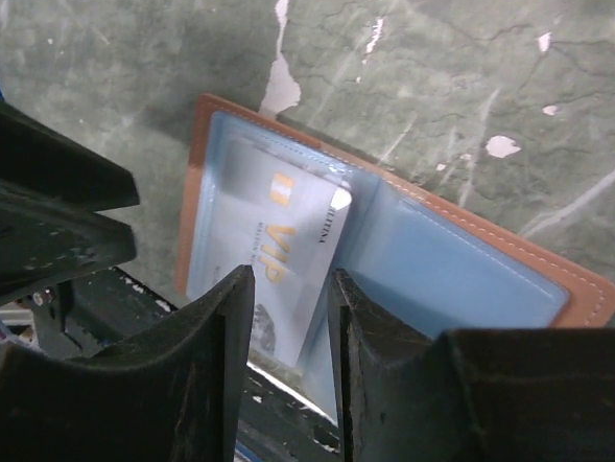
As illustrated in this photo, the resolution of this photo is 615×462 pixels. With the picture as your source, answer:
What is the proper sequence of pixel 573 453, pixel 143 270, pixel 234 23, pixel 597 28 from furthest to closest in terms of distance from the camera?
pixel 143 270 > pixel 234 23 > pixel 597 28 > pixel 573 453

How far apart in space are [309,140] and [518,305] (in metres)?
0.089

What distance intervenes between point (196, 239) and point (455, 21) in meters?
0.132

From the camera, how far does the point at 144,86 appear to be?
0.626 feet

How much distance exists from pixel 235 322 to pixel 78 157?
8.2cm

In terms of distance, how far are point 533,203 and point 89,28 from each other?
0.697ft

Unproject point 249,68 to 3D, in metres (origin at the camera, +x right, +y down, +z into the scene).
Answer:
(-0.023, -0.063, 0.158)

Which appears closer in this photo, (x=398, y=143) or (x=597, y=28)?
(x=597, y=28)

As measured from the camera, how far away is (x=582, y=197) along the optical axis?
11.3 cm

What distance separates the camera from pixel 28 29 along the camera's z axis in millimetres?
226

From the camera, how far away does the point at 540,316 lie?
0.123m

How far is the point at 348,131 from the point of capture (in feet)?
0.472

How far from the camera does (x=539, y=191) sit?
11.8 cm

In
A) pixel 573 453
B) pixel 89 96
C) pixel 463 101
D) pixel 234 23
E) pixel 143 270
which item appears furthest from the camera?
pixel 143 270

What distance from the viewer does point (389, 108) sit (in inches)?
5.27

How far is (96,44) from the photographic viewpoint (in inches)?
7.87

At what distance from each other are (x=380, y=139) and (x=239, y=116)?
0.058 meters

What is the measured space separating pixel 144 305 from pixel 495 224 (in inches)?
7.87

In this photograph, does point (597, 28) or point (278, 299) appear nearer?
point (597, 28)

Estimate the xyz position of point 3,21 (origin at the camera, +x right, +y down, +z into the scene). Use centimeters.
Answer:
(-17.9, -12.3, 23.6)

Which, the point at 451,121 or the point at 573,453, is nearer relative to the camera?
the point at 573,453

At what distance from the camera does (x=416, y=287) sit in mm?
138

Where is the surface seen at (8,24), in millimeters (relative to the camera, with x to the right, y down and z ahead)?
(-174, -120, 235)
